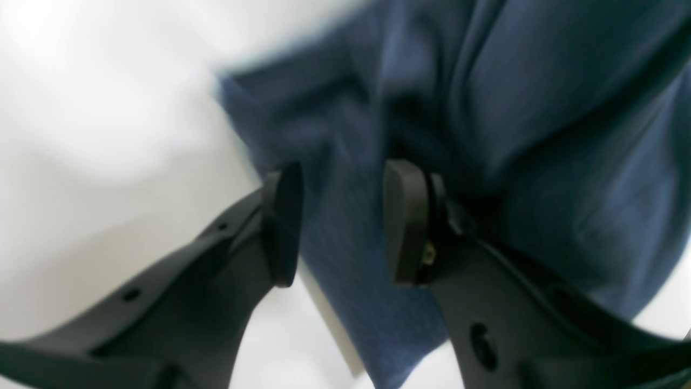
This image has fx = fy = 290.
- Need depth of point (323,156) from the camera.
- 0.137m
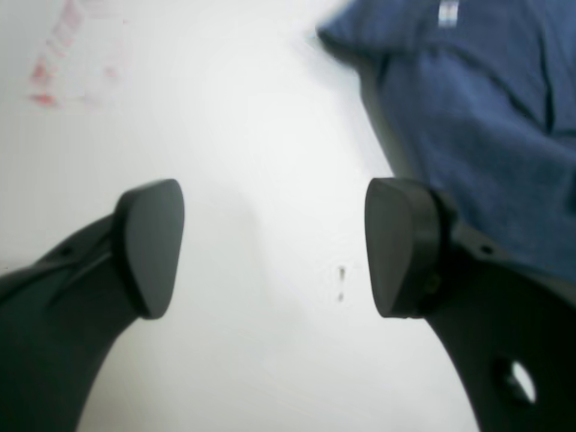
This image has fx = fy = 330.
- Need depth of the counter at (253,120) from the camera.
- 0.293m
